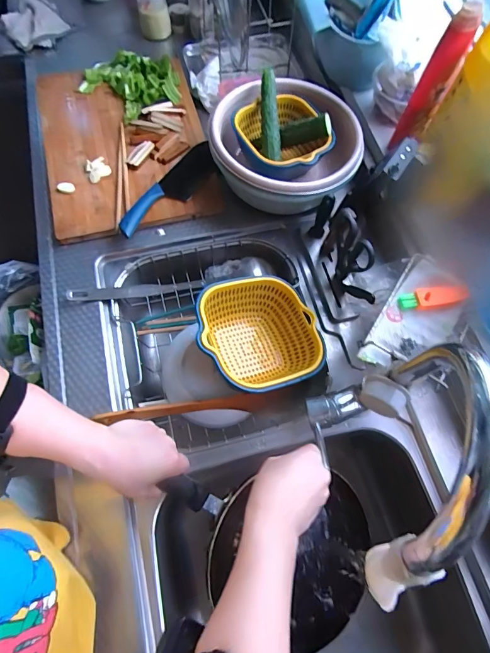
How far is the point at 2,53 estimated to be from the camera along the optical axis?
0.824 m

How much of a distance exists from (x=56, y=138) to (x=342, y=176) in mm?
525

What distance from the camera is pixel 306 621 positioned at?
553 millimetres

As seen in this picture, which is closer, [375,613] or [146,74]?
[375,613]

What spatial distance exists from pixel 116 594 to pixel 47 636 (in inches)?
10.33

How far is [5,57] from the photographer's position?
827 millimetres

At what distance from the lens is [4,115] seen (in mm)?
978

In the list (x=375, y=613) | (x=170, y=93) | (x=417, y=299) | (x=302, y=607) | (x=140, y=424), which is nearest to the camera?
(x=140, y=424)

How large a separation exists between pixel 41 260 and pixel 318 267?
18.49 inches

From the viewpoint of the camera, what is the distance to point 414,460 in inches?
21.00

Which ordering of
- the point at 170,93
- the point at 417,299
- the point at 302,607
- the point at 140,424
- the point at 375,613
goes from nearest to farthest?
the point at 140,424 < the point at 417,299 < the point at 302,607 < the point at 375,613 < the point at 170,93

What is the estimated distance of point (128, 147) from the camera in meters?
0.696

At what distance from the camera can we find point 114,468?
1.331 ft

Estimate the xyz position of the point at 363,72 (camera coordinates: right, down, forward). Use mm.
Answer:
(218, -470, 680)

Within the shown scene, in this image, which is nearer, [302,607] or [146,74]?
[302,607]

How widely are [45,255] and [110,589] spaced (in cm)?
54.0

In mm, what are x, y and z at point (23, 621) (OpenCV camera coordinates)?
(-186, 249, 310)

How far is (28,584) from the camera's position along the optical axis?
31.4cm

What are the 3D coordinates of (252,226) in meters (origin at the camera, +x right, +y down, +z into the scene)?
(0.013, -0.182, 0.673)

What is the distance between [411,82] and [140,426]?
2.239ft

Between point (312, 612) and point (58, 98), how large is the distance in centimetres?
103.0

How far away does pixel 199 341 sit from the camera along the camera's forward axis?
19.36 inches
